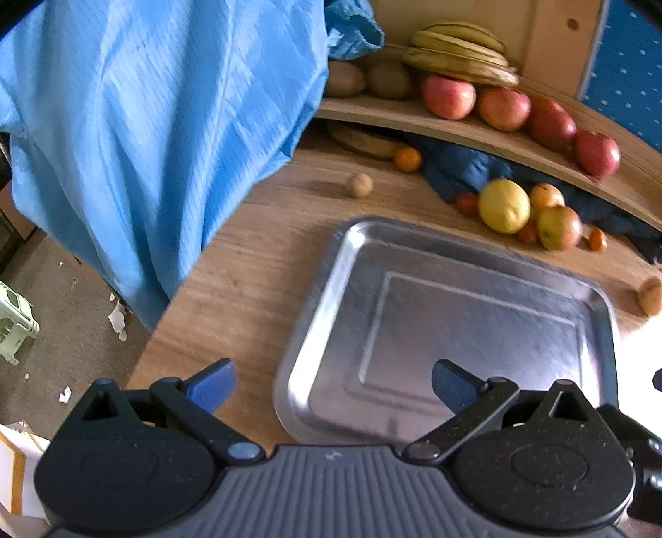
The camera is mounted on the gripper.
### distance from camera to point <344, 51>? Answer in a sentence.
It's roughly 29.1 cm from the lens.

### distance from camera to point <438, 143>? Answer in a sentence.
It's roughly 31.2 cm from the lens.

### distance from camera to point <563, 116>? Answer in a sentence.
It's roughly 24.9 cm from the lens.

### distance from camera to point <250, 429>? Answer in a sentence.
It's roughly 18.4 cm from the lens.

